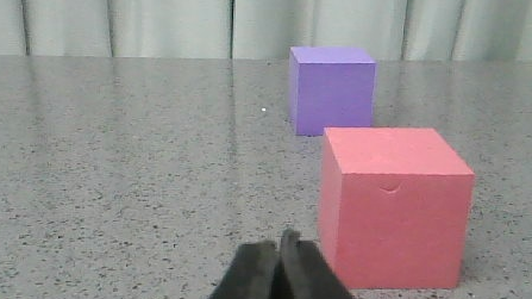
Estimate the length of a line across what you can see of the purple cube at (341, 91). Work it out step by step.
True size ≈ 6.5 cm
Opposite edges: (290, 91), (373, 91)
Apparent size = 373 − 290 = 83 px
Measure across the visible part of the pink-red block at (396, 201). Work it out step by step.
True size ≈ 8.1 cm
Opposite edges: (395, 287), (397, 128)
Apparent size = √((397 − 395)² + (287 − 128)²) = 159 px
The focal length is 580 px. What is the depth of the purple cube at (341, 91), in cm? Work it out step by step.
Distance from the camera = focal length × true size ÷ apparent size = 580 × 6.5 ÷ 83 = 45.4 cm
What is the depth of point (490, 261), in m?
0.303
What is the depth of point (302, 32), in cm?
72.6
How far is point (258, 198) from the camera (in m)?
0.364
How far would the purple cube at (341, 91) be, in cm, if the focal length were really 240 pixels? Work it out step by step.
Distance from the camera = focal length × true size ÷ apparent size = 240 × 6.5 ÷ 83 = 18.8 cm
